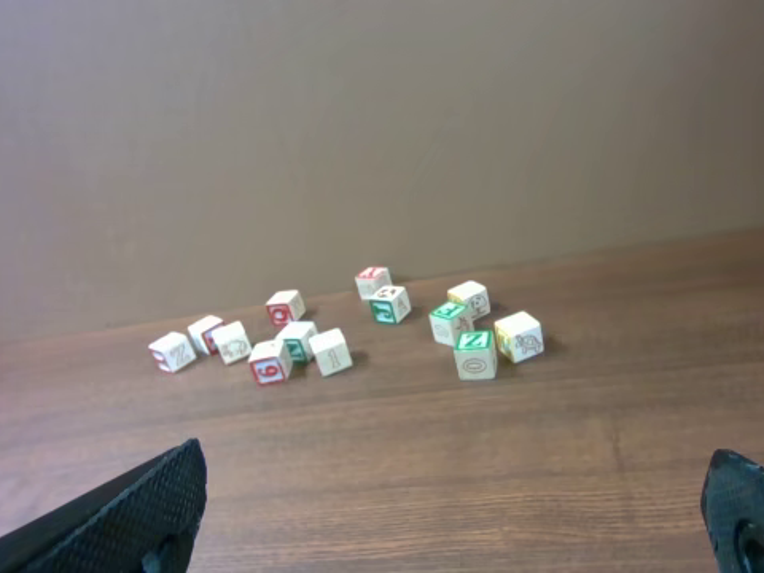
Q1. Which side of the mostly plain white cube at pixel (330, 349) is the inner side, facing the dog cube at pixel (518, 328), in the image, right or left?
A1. Right

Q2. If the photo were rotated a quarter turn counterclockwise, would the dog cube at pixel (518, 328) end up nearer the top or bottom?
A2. Top

